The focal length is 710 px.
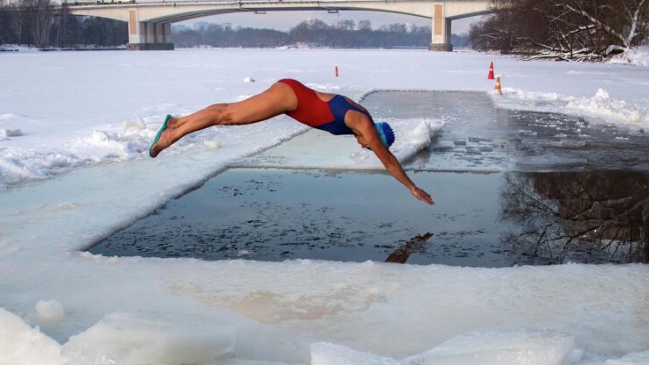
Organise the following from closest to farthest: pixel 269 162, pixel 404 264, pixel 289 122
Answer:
1. pixel 404 264
2. pixel 269 162
3. pixel 289 122

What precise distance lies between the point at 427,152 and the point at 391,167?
14.8ft

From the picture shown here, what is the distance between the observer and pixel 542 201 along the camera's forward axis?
6798 millimetres

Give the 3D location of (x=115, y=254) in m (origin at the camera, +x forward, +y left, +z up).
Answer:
(5.06, 1.48, -0.51)

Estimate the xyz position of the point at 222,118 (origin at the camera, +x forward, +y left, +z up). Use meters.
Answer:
(5.46, 0.78, 0.49)

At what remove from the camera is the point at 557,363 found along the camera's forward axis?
2940 mm

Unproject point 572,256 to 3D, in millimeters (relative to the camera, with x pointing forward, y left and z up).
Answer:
(5023, -1751, -523)

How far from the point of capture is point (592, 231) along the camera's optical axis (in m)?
5.68

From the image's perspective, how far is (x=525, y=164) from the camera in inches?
346

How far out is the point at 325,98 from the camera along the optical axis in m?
5.27

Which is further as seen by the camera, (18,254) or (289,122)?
(289,122)

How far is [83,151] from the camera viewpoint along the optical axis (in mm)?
9147

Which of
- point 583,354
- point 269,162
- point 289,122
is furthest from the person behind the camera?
point 289,122

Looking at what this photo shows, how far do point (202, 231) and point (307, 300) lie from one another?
1851 millimetres

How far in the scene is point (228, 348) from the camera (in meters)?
3.20

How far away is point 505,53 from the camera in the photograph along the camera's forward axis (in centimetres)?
7057

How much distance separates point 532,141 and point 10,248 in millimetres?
8033

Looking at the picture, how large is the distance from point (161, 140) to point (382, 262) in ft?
7.36

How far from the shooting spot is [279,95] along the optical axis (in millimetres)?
5264

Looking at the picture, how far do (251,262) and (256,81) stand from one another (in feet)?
69.7

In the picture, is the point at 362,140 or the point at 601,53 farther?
the point at 601,53

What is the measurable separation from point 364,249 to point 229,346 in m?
2.11
